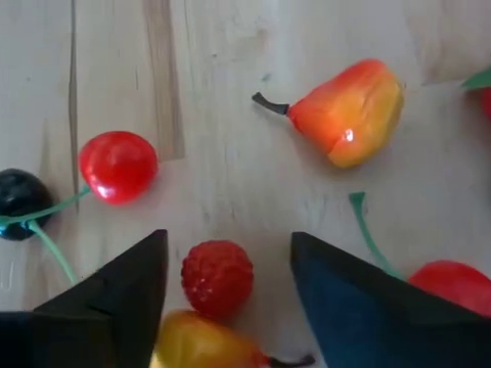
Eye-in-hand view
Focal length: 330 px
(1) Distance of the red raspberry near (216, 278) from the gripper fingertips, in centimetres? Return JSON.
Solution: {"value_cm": 1.7}
